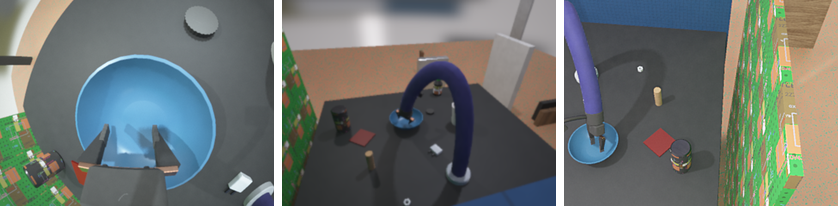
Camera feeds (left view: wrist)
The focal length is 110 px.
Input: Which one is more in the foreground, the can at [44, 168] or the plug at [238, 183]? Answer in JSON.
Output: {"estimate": "plug"}
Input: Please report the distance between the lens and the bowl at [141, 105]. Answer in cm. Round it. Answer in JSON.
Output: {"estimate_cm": 15}
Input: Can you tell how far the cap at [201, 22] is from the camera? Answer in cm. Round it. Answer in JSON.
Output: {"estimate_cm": 10}
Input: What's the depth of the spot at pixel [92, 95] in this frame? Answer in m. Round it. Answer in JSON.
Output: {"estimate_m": 0.14}
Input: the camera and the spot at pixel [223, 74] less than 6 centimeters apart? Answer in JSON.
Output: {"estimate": false}
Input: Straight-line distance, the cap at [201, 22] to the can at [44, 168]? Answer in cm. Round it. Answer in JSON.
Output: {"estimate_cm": 42}
